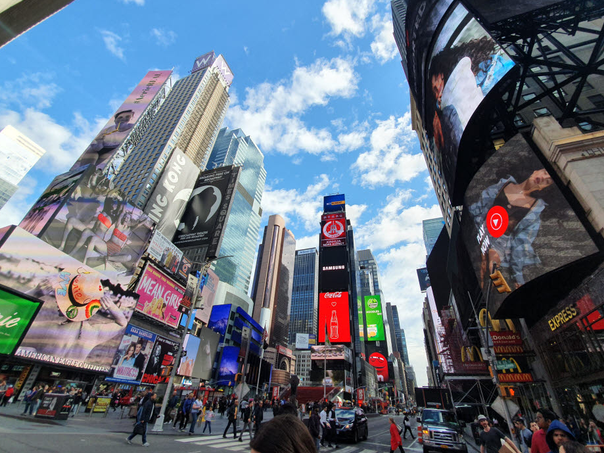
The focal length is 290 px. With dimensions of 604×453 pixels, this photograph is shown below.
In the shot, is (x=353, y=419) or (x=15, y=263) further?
(x=15, y=263)

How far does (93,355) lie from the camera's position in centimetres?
3098

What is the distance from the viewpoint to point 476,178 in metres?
23.2

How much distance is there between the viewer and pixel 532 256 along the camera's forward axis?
16854mm

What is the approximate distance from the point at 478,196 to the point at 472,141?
533cm

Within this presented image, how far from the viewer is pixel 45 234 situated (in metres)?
28.9

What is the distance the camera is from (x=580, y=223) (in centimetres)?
1506

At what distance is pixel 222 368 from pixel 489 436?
7290cm

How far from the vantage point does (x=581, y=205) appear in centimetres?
1581

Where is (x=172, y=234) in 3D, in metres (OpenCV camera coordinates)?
(-20.46, 1.21, 46.46)

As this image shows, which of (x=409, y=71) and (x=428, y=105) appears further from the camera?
(x=409, y=71)

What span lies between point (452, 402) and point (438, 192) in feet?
101

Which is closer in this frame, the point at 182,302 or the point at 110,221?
the point at 110,221

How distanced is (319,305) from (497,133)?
193 feet

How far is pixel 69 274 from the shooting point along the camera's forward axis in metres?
29.7

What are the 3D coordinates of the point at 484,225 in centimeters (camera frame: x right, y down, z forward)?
(1398, -7, 2194)

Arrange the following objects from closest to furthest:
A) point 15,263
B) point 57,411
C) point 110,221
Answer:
point 57,411
point 15,263
point 110,221

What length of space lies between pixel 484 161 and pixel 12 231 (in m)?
42.5

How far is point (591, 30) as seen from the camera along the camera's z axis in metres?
21.0

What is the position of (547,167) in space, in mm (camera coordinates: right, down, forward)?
(15465, -3690, 17858)

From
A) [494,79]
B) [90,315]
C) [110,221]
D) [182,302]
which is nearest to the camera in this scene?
[494,79]

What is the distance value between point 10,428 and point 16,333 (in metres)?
19.1

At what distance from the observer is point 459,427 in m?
16.4
